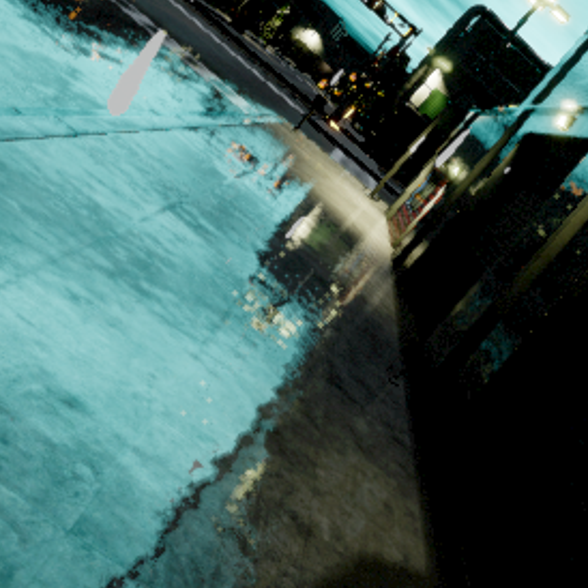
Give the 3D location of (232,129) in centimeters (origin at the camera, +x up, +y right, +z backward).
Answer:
(386, -132, -1618)

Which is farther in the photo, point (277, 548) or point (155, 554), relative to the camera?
point (277, 548)

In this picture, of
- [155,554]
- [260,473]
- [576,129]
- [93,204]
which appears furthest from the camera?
[576,129]

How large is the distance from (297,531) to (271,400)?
1.46 meters

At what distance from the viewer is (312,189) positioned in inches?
675

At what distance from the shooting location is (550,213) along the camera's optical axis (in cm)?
865

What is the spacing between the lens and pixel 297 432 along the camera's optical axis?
5.93 metres

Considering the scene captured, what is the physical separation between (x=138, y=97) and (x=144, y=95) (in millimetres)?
597

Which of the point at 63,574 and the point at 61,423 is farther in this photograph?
the point at 61,423

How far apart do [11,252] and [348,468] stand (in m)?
3.04

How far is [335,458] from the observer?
602 cm

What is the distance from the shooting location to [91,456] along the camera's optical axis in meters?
4.13

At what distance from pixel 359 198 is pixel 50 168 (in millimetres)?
16688

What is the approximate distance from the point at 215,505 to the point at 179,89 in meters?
14.6

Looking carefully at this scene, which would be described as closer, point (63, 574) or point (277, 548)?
point (63, 574)

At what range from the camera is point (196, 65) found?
23.8 meters

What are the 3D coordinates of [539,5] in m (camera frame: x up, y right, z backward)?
(10.65, 8.97, -22.93)

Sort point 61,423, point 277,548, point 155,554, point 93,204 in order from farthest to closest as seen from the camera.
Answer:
point 93,204 > point 277,548 > point 61,423 > point 155,554

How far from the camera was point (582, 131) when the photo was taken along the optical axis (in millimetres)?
10606

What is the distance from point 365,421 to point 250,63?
41.9 meters

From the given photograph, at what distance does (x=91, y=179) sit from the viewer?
7.44 meters

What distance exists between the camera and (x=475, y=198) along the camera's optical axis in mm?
14787

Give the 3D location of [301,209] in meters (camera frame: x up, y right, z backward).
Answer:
(1.76, 0.22, -14.04)
